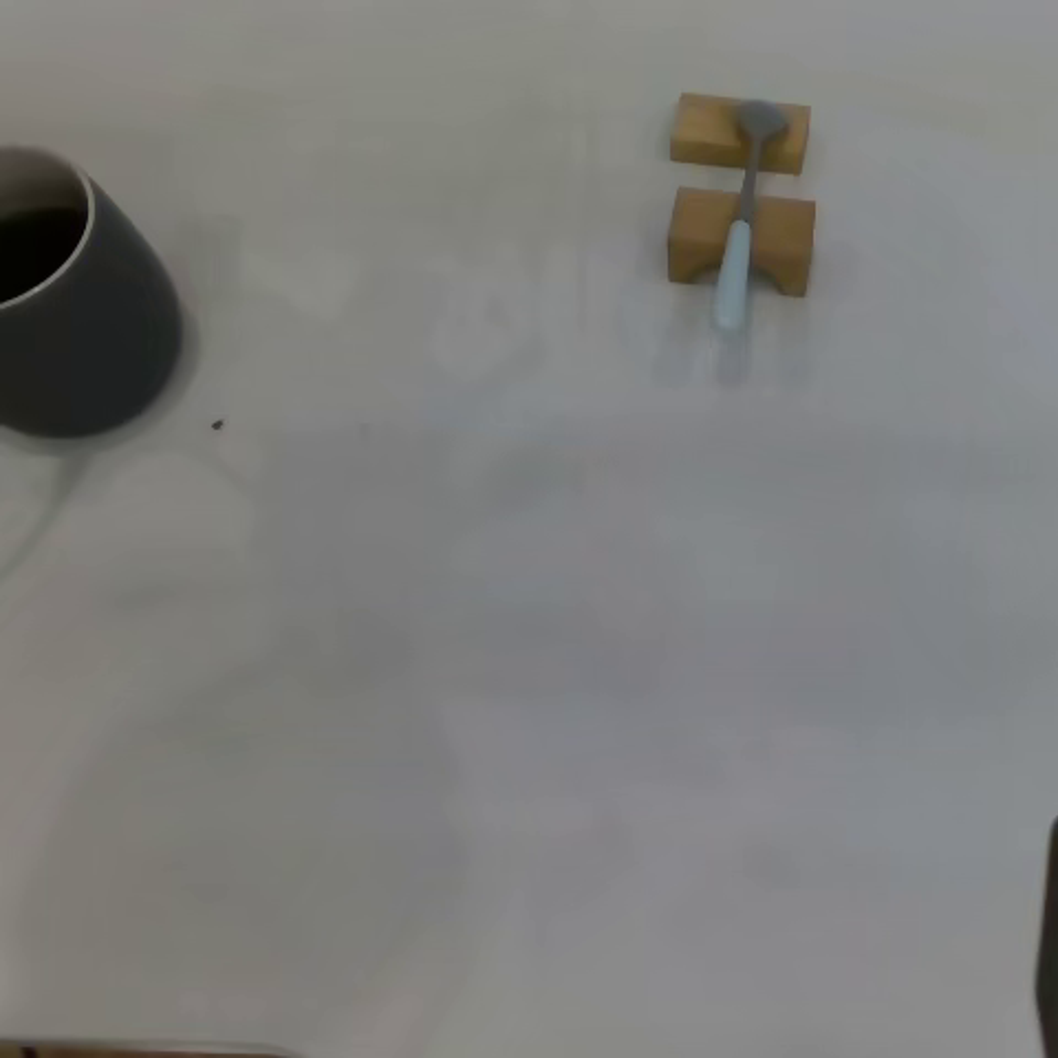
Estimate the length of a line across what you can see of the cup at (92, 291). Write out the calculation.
Real size ≈ 10.4 cm
Edges: (92, 181), (92, 435)
Apparent size = 435 - 181 = 254 px
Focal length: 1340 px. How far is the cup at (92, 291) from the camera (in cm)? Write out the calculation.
Depth = focal length * real size / apparent size = 1340 * 10.4 / 254 = 54.9 cm
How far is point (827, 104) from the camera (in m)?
0.64
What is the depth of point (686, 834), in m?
0.47
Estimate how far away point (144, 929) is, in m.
0.46
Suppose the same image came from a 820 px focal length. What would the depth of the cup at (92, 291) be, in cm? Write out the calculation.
Depth = focal length * real size / apparent size = 820 * 10.4 / 254 = 33.6 cm
